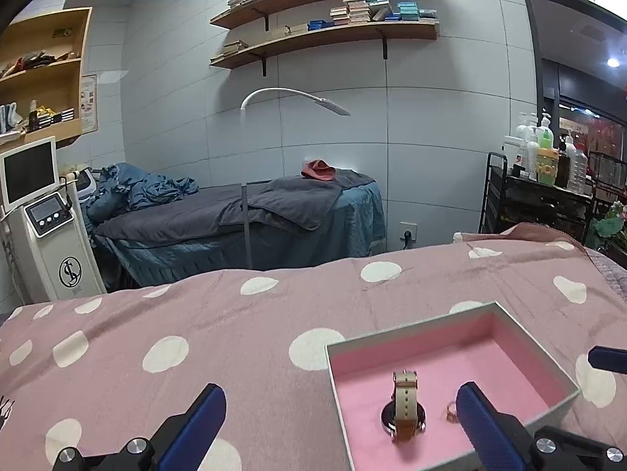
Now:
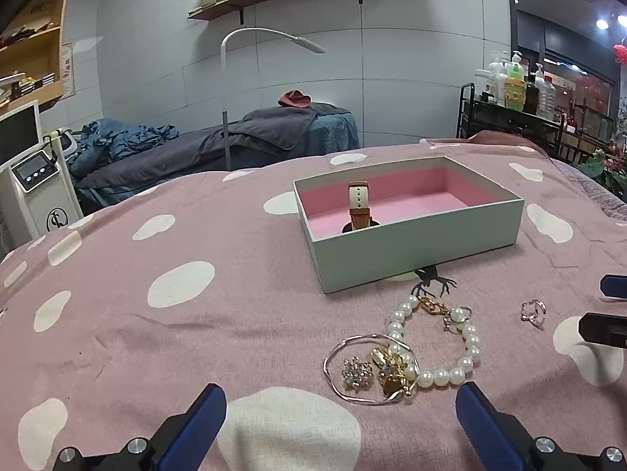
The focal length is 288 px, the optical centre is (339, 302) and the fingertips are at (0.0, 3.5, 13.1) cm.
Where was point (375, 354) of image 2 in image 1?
out of view
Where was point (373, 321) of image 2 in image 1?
out of view
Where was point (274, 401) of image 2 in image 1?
out of view
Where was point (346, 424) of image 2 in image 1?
out of view
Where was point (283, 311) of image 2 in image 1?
out of view
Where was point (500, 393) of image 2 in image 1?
out of view
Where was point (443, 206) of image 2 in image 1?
[489, 366]
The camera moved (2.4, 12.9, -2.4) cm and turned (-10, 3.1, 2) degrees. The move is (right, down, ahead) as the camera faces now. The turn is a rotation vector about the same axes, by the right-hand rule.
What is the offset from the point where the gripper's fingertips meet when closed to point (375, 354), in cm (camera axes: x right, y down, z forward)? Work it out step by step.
Same point in image 1: out of view, so can't triangulate
Depth by eye ≈ 17.1 cm
Right of the camera = (x - centre x) · depth / focal length = (375 - 339) · 17.1 / 288 = 2.1 cm
Down from the camera = (y - centre y) · depth / focal length = (354 - 302) · 17.1 / 288 = 3.1 cm
Offset = (right, down, depth) - fingertips = (2.1, 3.1, 17.1) - (0.0, 3.5, 13.1) = (2.1, -0.4, 4.0) cm
Between the fingers? no
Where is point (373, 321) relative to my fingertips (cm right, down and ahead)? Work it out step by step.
Same point in image 1: out of view, so can't triangulate
Depth by eye ≈ 19.6 cm
Right of the camera = (x - centre x) · depth / focal length = (373 - 339) · 19.6 / 288 = 2.3 cm
Down from the camera = (y - centre y) · depth / focal length = (321 - 302) · 19.6 / 288 = 1.3 cm
Offset = (right, down, depth) - fingertips = (2.3, 1.3, 19.6) - (0.0, 3.5, 13.1) = (2.3, -2.2, 6.5) cm
Between the fingers? no
